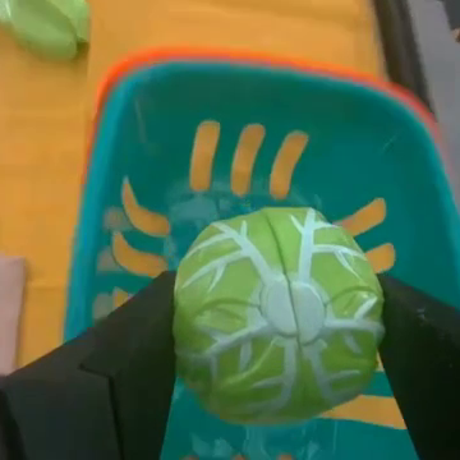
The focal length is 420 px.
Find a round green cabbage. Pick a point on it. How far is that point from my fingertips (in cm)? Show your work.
Where the fingertips would meet: at (268, 298), depth ≈ 10.9 cm
Round green cabbage: at (280, 313), depth ≈ 8.2 cm
Forward = object depth - fingertip depth = 8.2 - 10.9 = -2.7 cm
Right of the fingertips ≈ 0.0 cm
Down from the fingertips ≈ -0.2 cm
Total distance = √(forward² + right² + down²) = √((-2.7)² + 0.0² + (-0.2)²) = 2.7 cm
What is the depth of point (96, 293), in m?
0.154
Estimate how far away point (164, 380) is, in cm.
8.8
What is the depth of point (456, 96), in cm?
148.9
